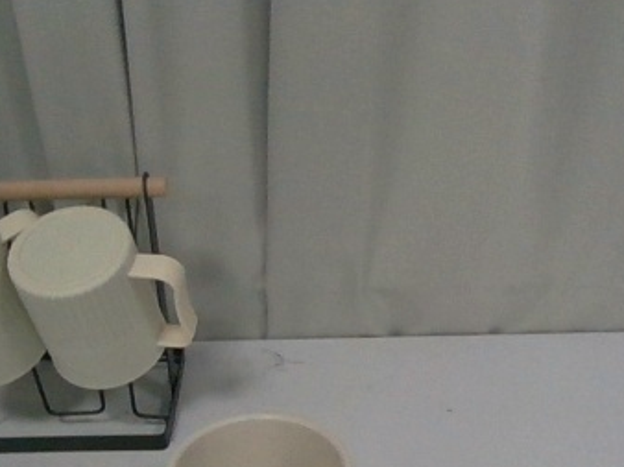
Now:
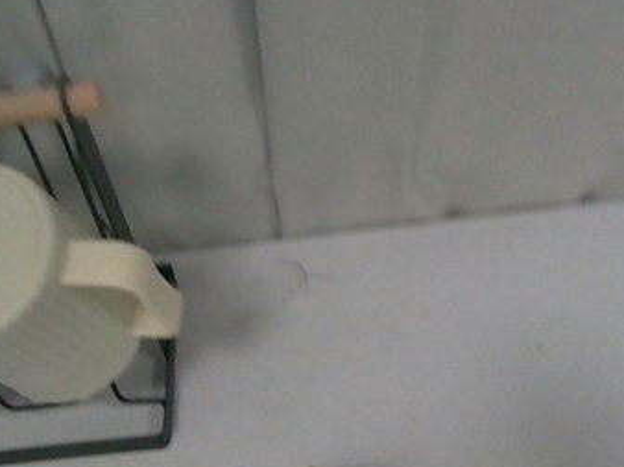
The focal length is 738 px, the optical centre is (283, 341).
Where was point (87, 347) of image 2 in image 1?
[130, 336]
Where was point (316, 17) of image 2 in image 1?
[304, 168]
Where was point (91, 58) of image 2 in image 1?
[158, 177]
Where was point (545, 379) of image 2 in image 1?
[450, 429]
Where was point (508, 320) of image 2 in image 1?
[427, 395]
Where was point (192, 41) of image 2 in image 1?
[224, 175]
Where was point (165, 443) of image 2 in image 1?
[163, 447]
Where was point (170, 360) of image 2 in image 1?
[175, 396]
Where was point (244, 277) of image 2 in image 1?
[236, 358]
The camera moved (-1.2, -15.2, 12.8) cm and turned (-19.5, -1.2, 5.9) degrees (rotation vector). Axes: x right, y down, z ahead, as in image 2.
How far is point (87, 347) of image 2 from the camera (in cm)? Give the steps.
Match in image 1: (130, 336)
Lens distortion: small
Corrected for the turn = (130, 336) rotated by (19.5, 1.2, -5.9) degrees = (124, 92)
Disparity in y = 92 − 347 = -255 px
Pixels from centre = 92 − 341 = -249 px
Depth = (focal length × move down − pixels from centre × move ahead) / disparity = (738 × (-15.2) − (-249) × 12.8) / (-255) = (-11217.6 − (-3187.2)) / (-255) = -8030.4 / (-255) = 31.5 cm
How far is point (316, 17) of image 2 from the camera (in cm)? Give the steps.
Match in image 1: (304, 168)
Lens distortion: small
Corrected for the turn = (304, 168) rotated by (19.5, 1.2, -5.9) degrees = (289, -135)
Disparity in y = -135 − 17 = -152 px
Pixels from centre = -135 − 341 = -476 px
Depth = (focal length × move down − pixels from centre × move ahead) / disparity = (738 × (-15.2) − (-476) × 12.8) / (-152) = (-11217.6 − (-6092.8)) / (-152) = -5124.8 / (-152) = 33.7 cm
